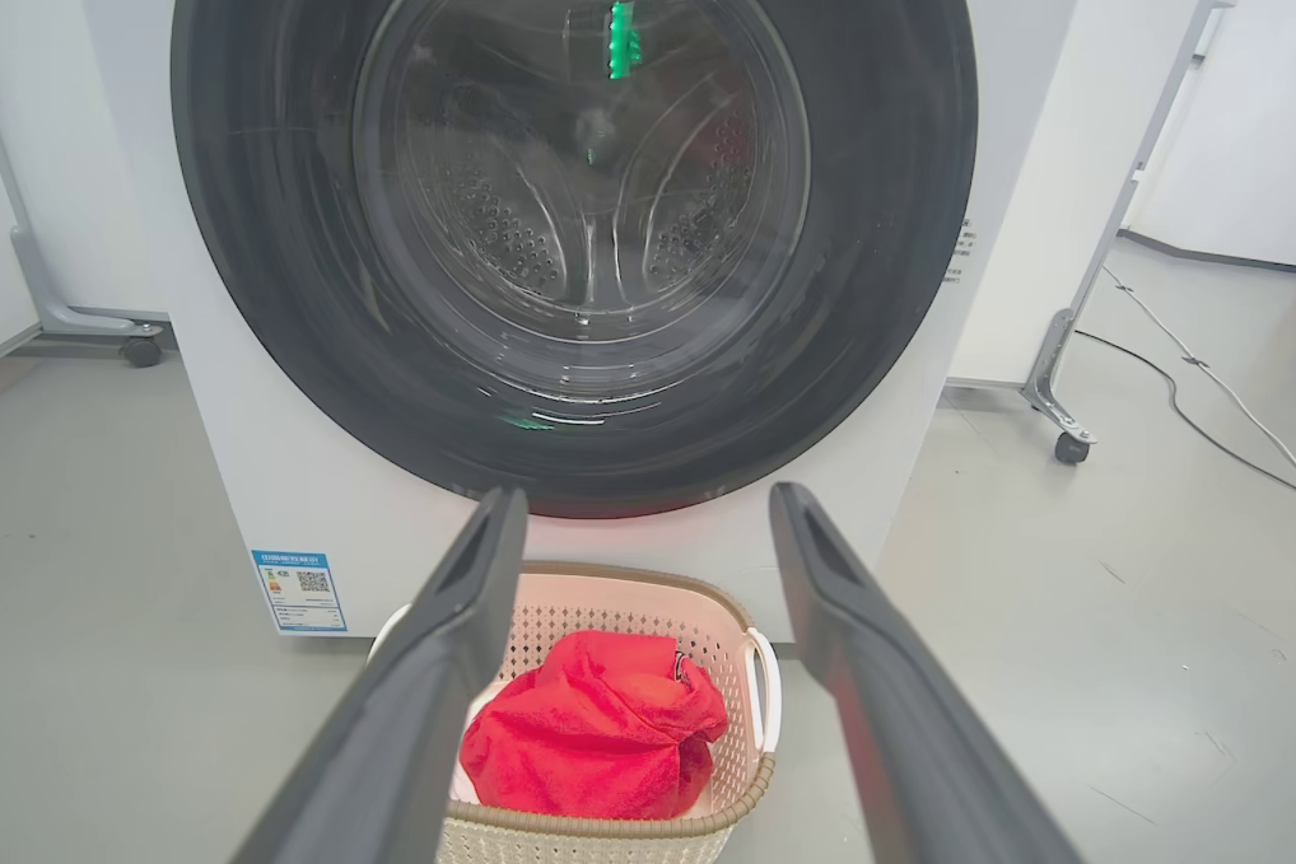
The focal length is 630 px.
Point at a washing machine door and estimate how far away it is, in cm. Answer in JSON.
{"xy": [573, 190], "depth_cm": 37.1}
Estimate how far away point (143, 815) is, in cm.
44.4
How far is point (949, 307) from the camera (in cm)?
39.5
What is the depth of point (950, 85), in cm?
30.6
